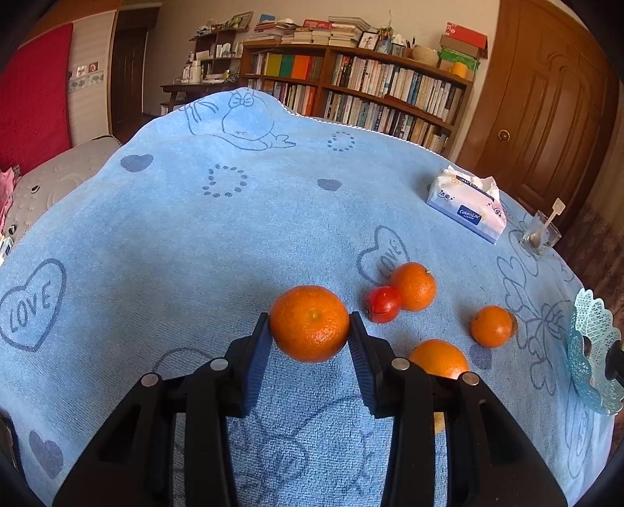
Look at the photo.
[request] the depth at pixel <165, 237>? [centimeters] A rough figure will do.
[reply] It's 17 centimeters away.
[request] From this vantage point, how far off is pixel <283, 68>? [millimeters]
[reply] I'd say 1312 millimeters.
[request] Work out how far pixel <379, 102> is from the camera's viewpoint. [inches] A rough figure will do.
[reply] The camera is 42 inches from pixel <379, 102>.
